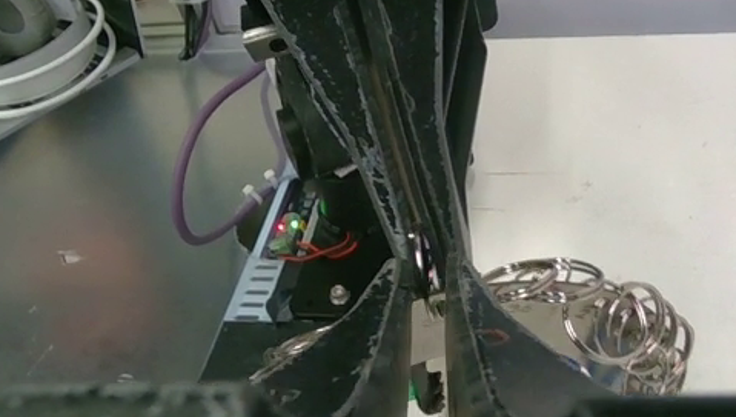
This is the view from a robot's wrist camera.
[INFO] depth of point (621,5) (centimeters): 66.3
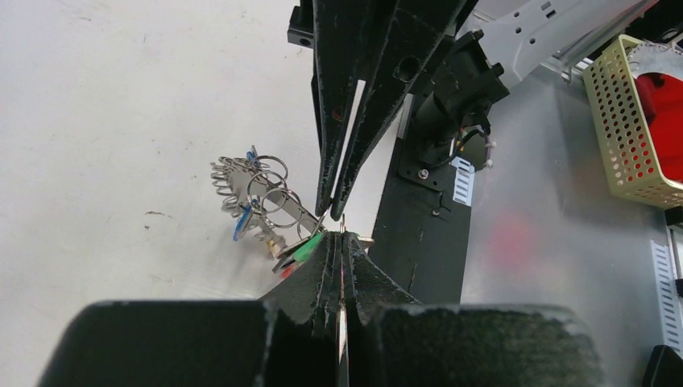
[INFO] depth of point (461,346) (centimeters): 3.2
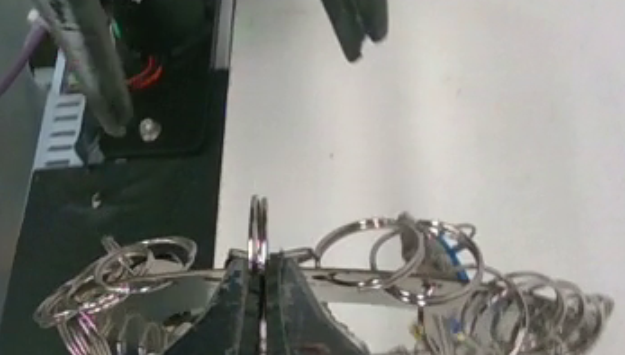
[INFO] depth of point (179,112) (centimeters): 49.6
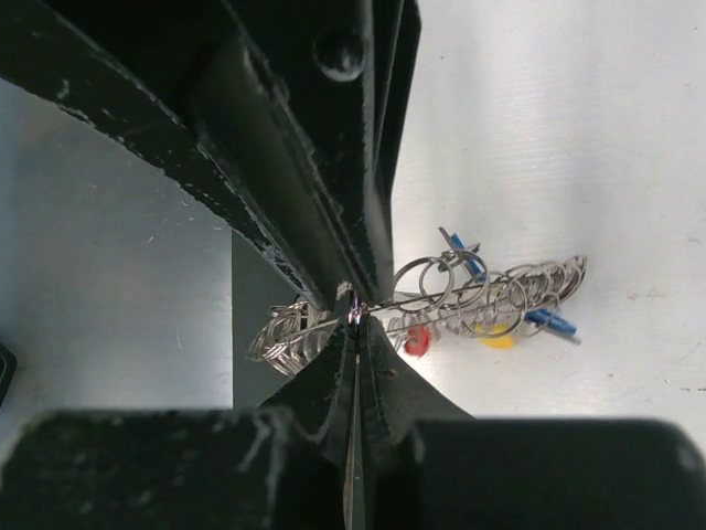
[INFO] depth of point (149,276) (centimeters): 46.6
